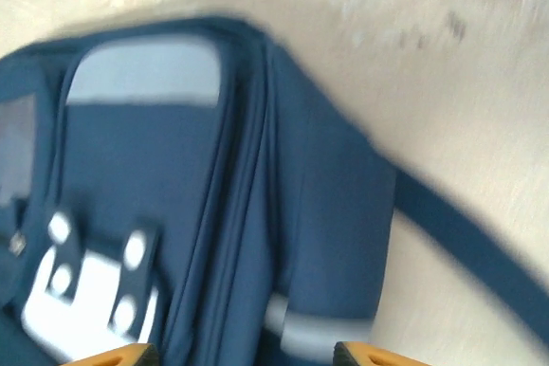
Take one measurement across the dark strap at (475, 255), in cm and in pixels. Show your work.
True span ≈ 1.9 cm
Endpoints: (465, 267), (492, 238)
Apparent span = √((492 - 465)² + (267 - 238)²) = 40 px
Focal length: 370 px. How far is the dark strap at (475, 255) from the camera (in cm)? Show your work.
Distance from the camera = focal length × true span / apparent span = 370 × 1.9 / 40 = 17.6 cm
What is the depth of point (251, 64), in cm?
16.6
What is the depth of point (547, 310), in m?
0.171
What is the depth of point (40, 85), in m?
0.234
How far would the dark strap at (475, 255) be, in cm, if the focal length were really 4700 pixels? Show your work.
Distance from the camera = focal length × true span / apparent span = 4700 × 1.9 / 40 = 223.2 cm
